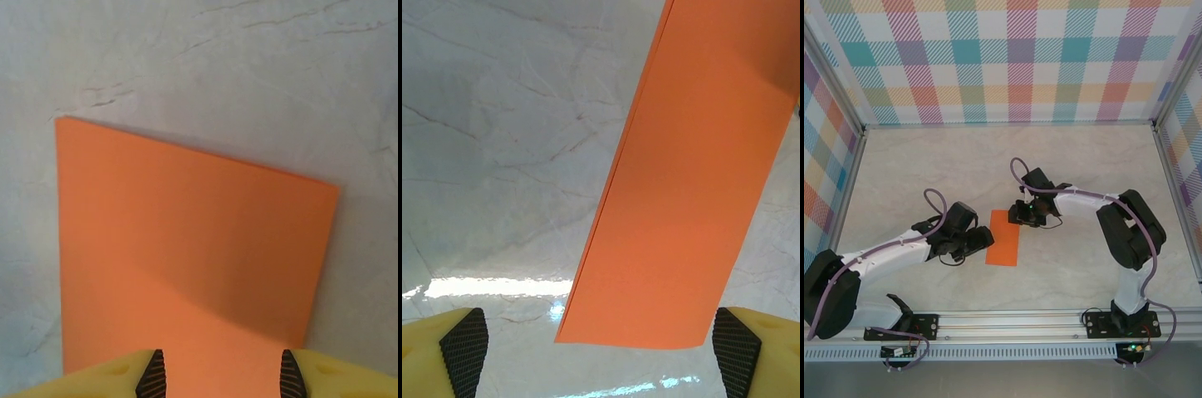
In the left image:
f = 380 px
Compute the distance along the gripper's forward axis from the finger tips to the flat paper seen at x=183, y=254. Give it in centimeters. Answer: 3 centimeters
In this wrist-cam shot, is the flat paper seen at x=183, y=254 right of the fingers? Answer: no
